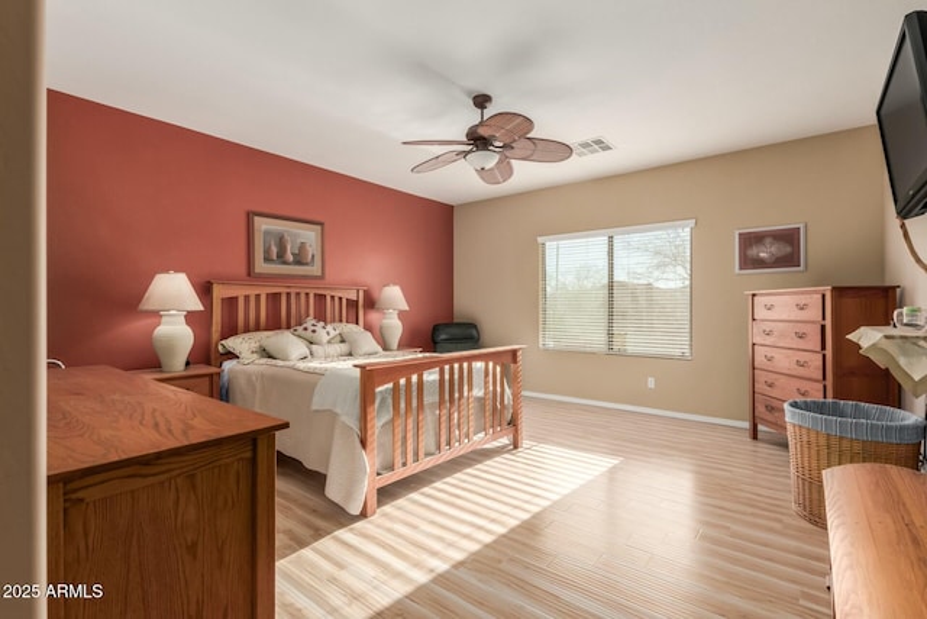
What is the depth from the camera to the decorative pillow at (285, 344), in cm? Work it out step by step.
Edges: (261, 345), (307, 345)
Real size across the line of sight ≈ 37.2 cm
Size in pixels = 307 - 261 = 46 px
Focal length ≈ 450 px
Distance = focal length × real size / size in pixels = 450 × 37.2 / 46 = 363.9 cm
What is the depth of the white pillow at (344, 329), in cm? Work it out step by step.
Edges: (330, 330), (362, 327)
Real size across the line of sight ≈ 30.5 cm
Size in pixels = √((362 - 330)² + (330 - 327)²) = 32 px
Distance = focal length × real size / size in pixels = 450 × 30.5 / 32 = 428.9 cm
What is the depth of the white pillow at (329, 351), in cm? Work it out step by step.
Edges: (310, 352), (349, 349)
Real size across the line of sight ≈ 34.7 cm
Size in pixels = √((349 - 310)² + (352 - 349)²) = 39 px
Distance = focal length × real size / size in pixels = 450 × 34.7 / 39 = 400.4 cm
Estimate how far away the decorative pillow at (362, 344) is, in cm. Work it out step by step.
Edges: (342, 333), (382, 351)
Real size across the line of sight ≈ 40.6 cm
Size in pixels = √((382 - 342)² + (351 - 333)²) = 44 px
Distance = focal length × real size / size in pixels = 450 × 40.6 / 44 = 415.2 cm
